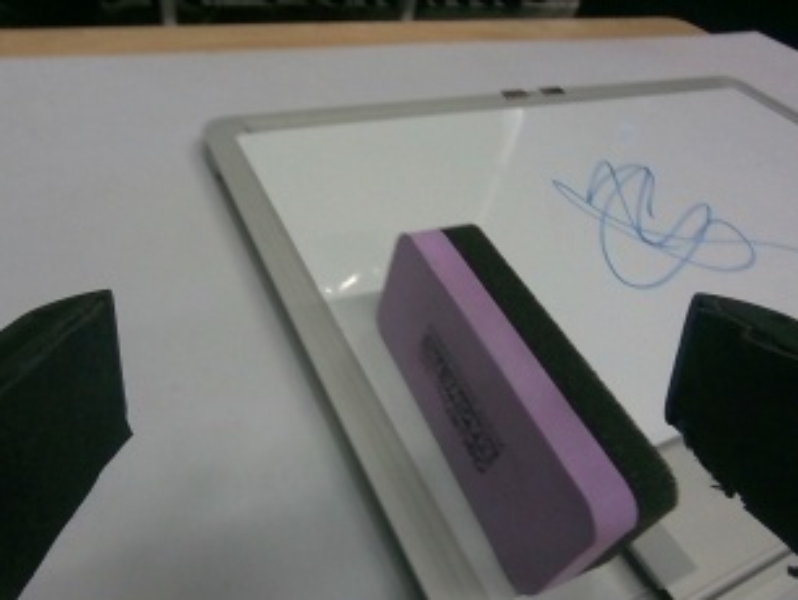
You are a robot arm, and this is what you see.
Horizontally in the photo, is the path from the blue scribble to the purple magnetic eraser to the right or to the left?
left
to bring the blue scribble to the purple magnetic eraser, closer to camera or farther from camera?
closer
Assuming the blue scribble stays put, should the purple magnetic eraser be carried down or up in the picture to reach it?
up
